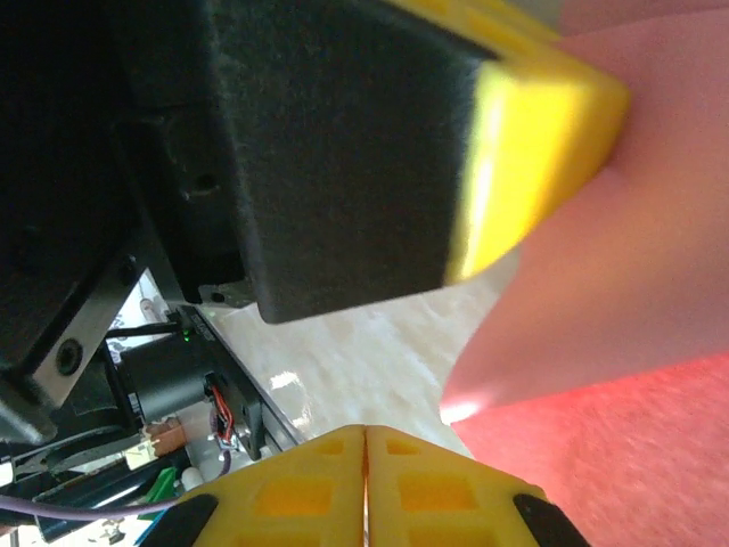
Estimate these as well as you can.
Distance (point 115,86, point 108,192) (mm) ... 15
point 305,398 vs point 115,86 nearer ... point 115,86
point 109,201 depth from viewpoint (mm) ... 68
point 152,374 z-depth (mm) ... 345
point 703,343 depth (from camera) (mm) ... 78
